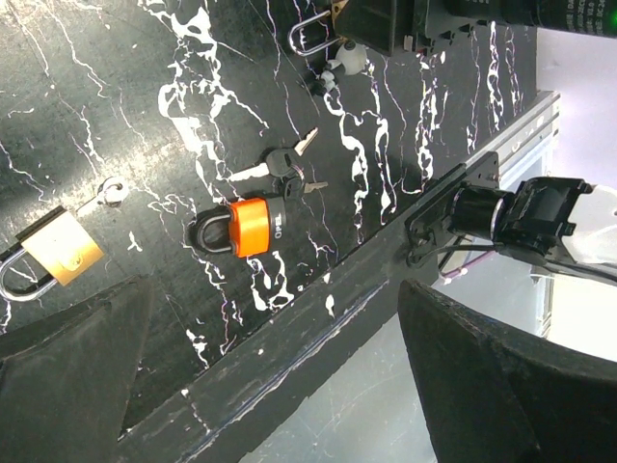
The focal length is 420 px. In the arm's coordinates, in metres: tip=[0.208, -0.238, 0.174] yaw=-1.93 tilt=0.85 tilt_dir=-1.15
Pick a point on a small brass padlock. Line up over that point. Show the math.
Small brass padlock: at (61, 246)
Spot straight below the gripper: (118, 202)
Offset right in the picture ≈ -0.040 m
Offset up in the picture ≈ -0.019 m
Picture right, in the arm's axes = (cos(yaw), sin(yaw)) = (cos(-1.93), sin(-1.93)) = (-0.352, -0.936)
Picture up, in the arm's axes = (-sin(yaw), cos(yaw)) = (0.936, -0.352)
Move = offset right * picture right + offset up * picture up = -0.040 * (-0.352, -0.936) + (-0.019) * (0.936, -0.352) = (-0.004, 0.044) m
Target = tip + move = (0.208, -0.238) + (-0.004, 0.044) = (0.204, -0.194) m
Distance to move = sqrt((-0.004)^2 + 0.044^2) = 0.044 m
Lined up already (within 0.02 m)? 0.044 >= 0.02, so no
